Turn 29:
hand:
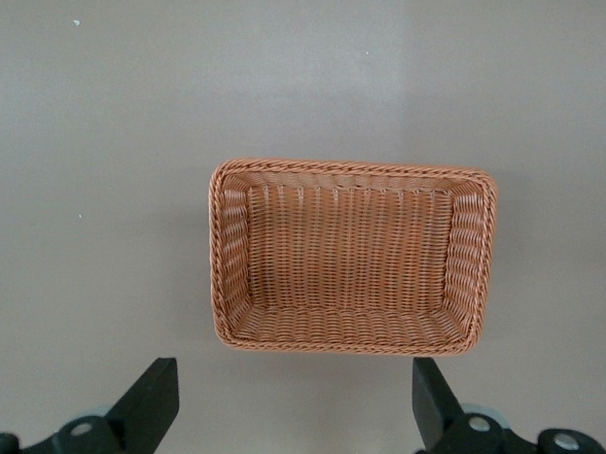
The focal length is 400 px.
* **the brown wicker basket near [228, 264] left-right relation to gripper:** left
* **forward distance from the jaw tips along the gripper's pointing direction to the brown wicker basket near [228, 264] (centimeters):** 33.2
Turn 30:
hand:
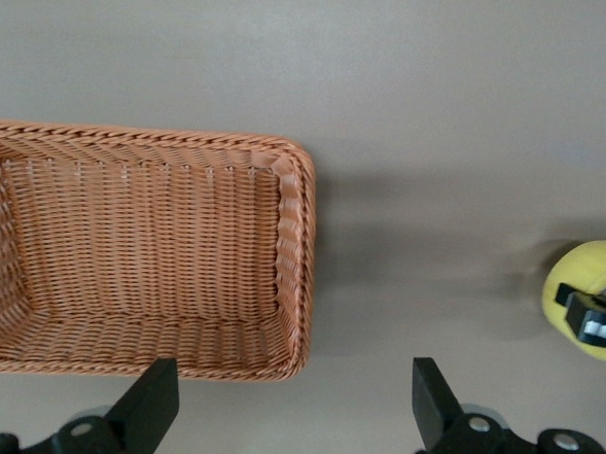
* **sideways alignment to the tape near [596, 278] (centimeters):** 26.8 to the right
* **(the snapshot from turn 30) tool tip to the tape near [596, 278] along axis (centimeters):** 20.6
